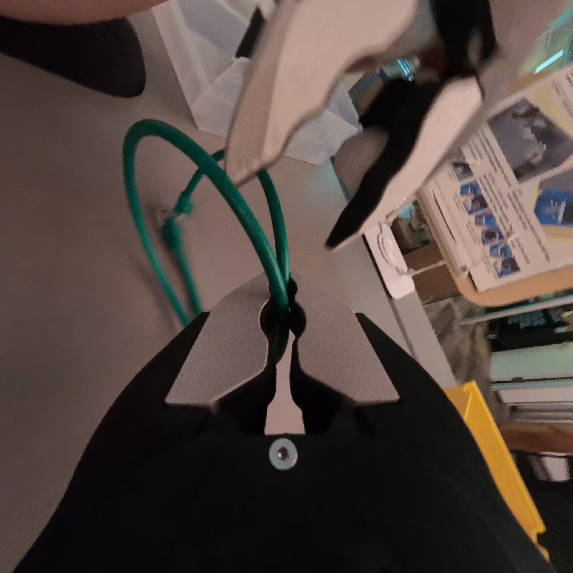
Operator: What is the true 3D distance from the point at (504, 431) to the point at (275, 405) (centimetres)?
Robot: 313.3 cm.
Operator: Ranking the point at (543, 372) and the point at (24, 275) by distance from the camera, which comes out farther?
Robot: The point at (543, 372).
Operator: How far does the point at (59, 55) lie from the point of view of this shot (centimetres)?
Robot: 20.2 cm.
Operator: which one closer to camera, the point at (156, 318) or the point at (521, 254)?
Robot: The point at (156, 318).
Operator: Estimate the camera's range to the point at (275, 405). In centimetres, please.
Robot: 24.3 cm.
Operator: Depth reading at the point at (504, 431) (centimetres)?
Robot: 225.6 cm.
